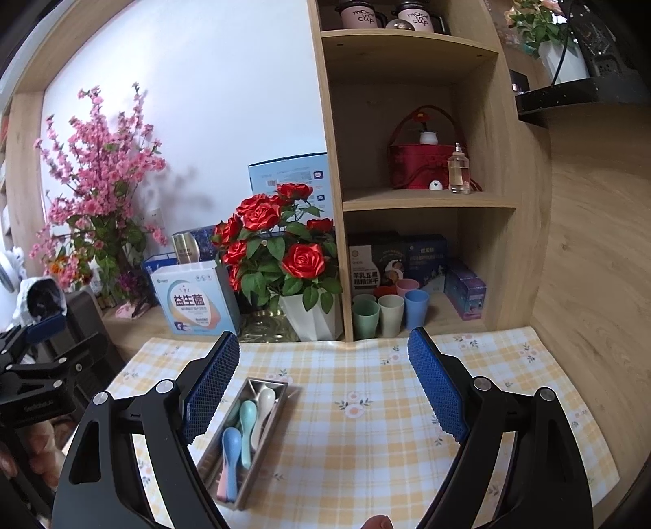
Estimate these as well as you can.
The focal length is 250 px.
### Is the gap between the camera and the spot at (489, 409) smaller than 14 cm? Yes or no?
Yes.

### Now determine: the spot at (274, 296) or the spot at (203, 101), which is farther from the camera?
The spot at (203, 101).

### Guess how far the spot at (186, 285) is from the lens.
69.3 cm.

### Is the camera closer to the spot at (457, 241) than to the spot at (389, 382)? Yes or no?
No.

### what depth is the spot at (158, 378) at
53.0 cm.

